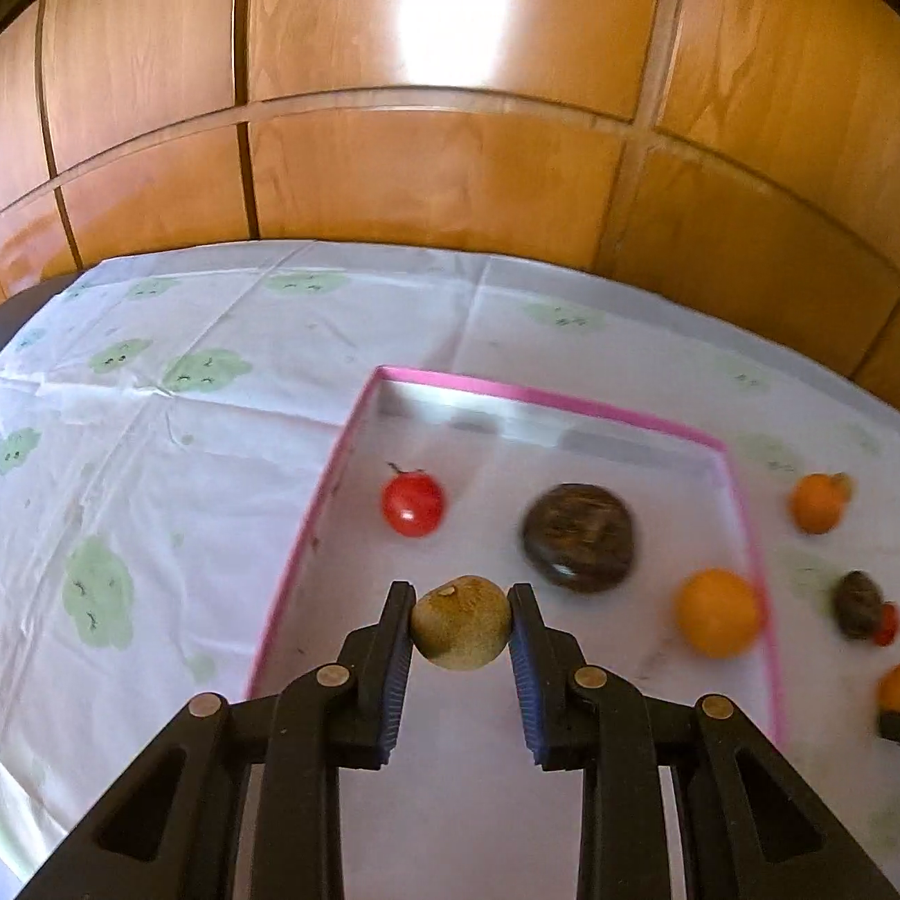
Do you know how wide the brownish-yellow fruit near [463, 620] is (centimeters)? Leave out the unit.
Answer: 2.6
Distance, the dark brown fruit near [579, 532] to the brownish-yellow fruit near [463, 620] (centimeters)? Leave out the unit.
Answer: 7.4
